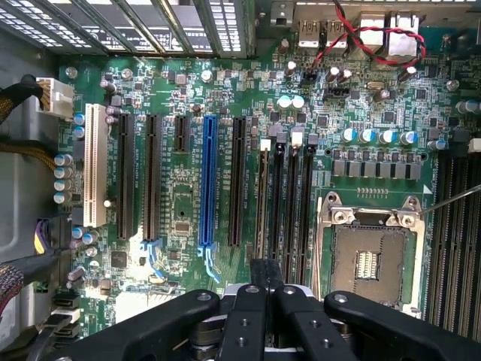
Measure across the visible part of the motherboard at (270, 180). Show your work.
True span ≈ 26.7 cm
Opposite edges: (63, 192), (437, 172)
Span in pixels = √((437 - 63)² + (192 - 172)²) = 375 px
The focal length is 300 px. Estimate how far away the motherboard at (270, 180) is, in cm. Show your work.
Distance = focal length × true span / span in pixels = 300 × 26.7 / 375 = 21.4 cm
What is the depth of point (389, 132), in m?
0.198
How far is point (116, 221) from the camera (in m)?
0.210
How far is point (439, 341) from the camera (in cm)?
8.0
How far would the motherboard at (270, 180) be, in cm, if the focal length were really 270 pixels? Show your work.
Distance = focal length × true span / span in pixels = 270 × 26.7 / 375 = 19.2 cm
